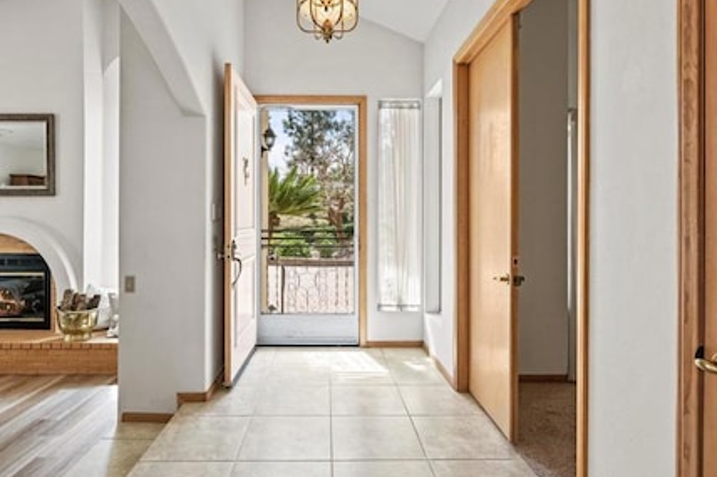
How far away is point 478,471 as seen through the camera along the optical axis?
266 centimetres

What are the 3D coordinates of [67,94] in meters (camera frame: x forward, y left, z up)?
(5.24, 2.80, 1.39)

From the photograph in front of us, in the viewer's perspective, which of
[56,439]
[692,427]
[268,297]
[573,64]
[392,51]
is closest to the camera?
[692,427]

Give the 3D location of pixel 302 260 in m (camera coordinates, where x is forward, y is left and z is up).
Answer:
(7.78, 0.79, -0.30)

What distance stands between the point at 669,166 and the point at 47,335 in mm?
5302

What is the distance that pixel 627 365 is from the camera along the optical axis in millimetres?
1713

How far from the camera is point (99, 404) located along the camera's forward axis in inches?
160

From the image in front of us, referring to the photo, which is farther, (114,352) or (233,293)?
(114,352)

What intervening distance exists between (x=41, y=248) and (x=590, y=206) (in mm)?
4949

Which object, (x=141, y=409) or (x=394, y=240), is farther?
(x=394, y=240)

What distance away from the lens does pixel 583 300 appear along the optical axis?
201 centimetres

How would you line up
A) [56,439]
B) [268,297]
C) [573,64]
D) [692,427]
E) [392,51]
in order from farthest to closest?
[268,297], [392,51], [573,64], [56,439], [692,427]

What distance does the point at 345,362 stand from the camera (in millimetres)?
4630

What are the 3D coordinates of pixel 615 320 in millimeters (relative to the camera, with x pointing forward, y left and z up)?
(1793, -801, -255)

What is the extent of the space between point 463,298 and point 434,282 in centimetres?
102

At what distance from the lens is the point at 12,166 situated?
523 cm

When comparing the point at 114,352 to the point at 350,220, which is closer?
the point at 114,352

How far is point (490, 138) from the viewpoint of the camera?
3.32 metres

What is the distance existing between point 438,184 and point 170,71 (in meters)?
2.40

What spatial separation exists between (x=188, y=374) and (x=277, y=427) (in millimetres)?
774

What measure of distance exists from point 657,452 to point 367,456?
1.55 m

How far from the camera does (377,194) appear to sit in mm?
5110

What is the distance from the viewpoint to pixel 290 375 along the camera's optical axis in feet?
13.8
